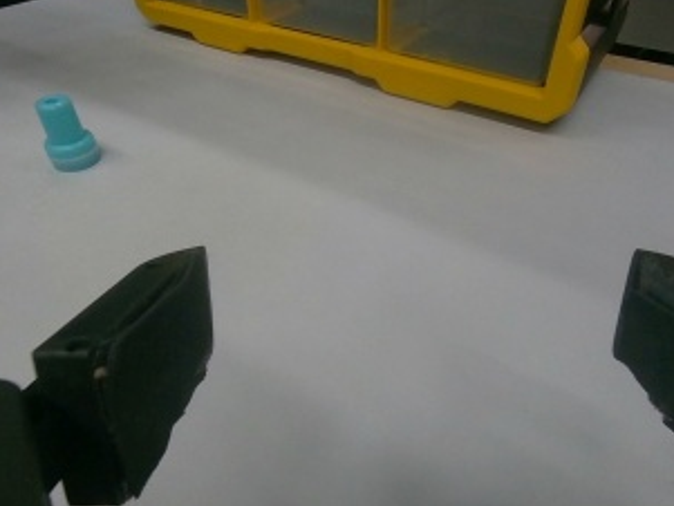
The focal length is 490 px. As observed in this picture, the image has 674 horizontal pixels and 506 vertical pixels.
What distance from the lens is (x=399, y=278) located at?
0.212 metres

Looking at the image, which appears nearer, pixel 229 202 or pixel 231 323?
pixel 231 323

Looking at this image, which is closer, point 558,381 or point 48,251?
point 558,381

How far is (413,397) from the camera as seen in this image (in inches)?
6.68

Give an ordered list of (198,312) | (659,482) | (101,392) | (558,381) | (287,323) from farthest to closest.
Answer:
(287,323)
(558,381)
(659,482)
(198,312)
(101,392)

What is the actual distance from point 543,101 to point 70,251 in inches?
10.57

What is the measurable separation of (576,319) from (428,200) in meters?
0.095

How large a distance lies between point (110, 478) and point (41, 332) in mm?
156

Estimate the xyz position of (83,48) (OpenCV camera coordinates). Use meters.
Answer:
(-0.218, -0.177, 0.427)

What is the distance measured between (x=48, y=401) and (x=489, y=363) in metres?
0.149

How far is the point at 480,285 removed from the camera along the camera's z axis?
0.678 ft

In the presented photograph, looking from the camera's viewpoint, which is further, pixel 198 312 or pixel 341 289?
pixel 341 289

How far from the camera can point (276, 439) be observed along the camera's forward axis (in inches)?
6.33

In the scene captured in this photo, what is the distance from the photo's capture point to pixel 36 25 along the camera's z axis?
0.475 meters

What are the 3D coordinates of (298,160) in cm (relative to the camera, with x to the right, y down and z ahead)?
(-2.2, -5.4, 28.6)

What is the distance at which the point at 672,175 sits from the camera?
26.2 centimetres

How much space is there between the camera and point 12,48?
0.430 meters

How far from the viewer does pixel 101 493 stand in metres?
0.068

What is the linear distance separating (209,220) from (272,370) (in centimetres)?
9.7

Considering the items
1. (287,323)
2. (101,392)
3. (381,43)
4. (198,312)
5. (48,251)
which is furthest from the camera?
(381,43)

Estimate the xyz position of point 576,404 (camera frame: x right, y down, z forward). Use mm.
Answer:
(83, 53, 164)

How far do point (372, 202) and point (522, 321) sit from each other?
9.9cm

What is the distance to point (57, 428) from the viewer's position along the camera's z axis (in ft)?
0.215
